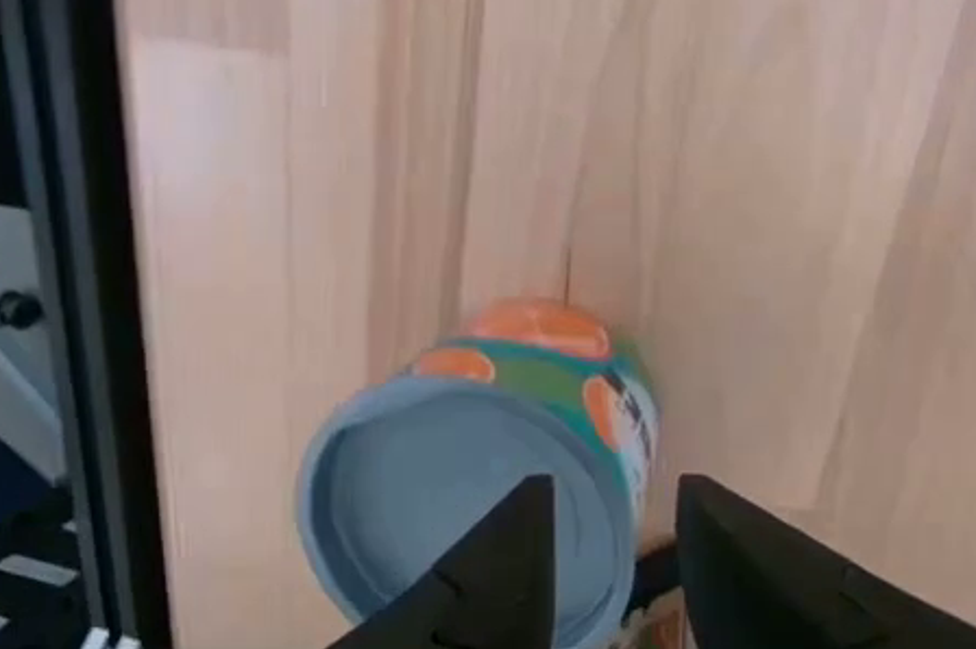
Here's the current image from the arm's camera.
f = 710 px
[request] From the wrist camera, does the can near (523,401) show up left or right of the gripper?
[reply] Left.
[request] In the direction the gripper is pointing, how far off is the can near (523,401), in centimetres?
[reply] 1.5 cm.
